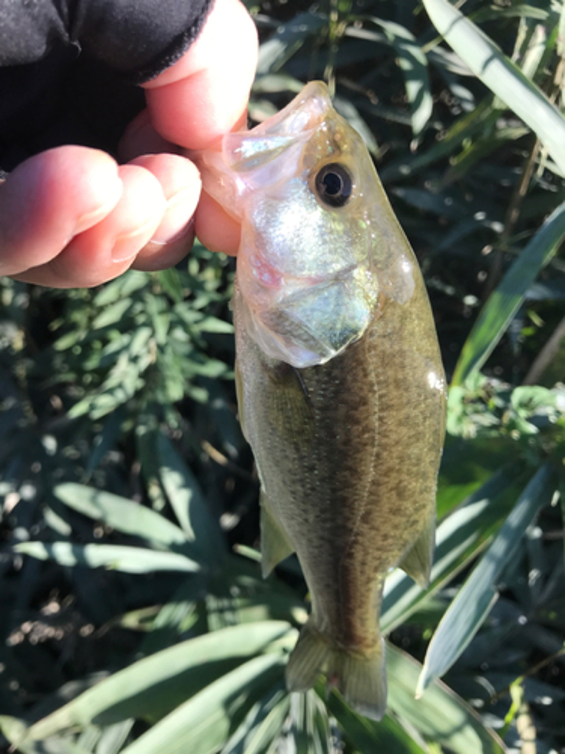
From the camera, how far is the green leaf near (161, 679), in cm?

28.7 cm

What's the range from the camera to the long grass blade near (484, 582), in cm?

27.5 cm

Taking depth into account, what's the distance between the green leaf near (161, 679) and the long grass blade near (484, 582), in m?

0.120 m

